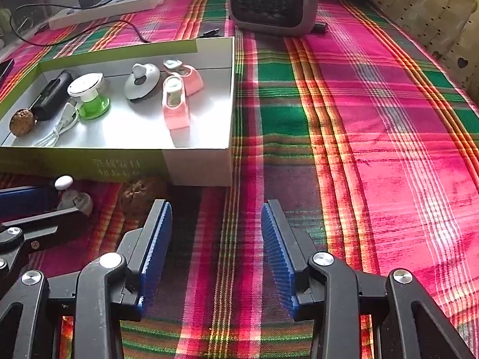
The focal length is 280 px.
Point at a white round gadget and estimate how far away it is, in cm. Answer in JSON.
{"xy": [142, 81], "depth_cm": 23.7}
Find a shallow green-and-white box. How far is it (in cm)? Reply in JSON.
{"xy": [85, 154], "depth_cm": 16.0}
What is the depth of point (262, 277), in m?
0.129
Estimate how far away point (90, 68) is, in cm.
28.1
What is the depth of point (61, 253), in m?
0.145
